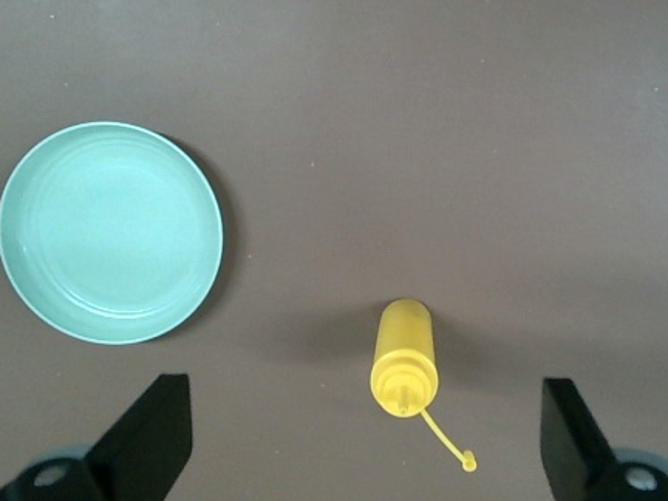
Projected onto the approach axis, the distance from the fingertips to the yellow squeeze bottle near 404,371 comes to 9.3 inches.
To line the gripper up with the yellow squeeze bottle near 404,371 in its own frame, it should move 0.4 inches right and 4.2 inches down.
